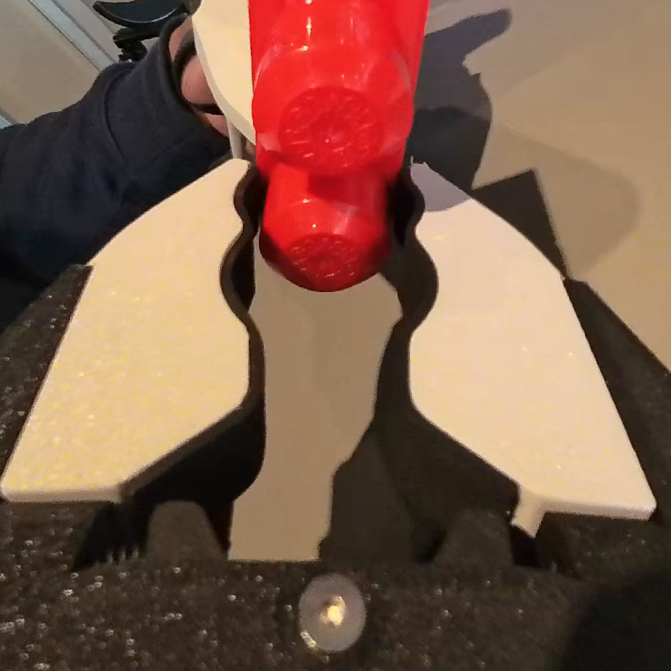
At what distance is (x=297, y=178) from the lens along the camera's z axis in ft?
0.358

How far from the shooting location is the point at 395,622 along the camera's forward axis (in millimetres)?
57

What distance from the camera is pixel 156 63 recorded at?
0.909 ft

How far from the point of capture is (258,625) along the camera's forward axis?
0.056 metres

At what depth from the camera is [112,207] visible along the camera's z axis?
1.114 ft
